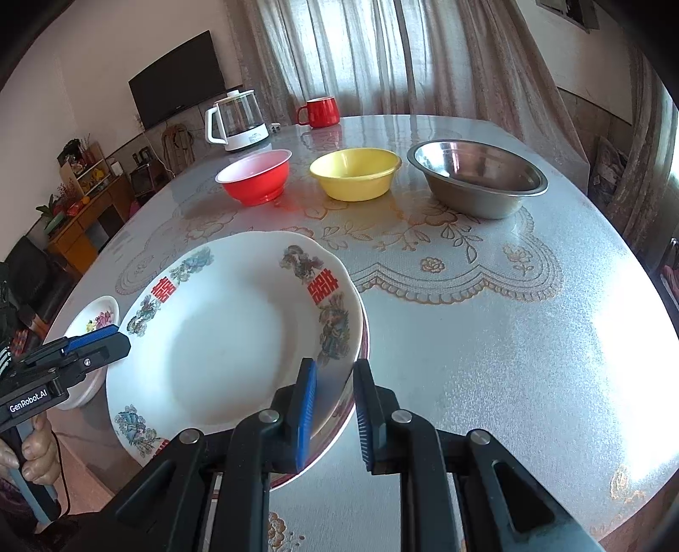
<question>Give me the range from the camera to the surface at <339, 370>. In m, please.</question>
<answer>0.129 m</answer>
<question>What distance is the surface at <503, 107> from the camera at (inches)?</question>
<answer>39.6 in</answer>
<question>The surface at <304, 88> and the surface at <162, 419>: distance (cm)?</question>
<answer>196.0 cm</answer>
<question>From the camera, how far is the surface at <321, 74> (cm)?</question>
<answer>127.5 cm</answer>
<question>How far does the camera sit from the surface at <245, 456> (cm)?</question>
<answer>5.8 cm</answer>
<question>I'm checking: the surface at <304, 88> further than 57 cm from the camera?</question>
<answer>Yes</answer>
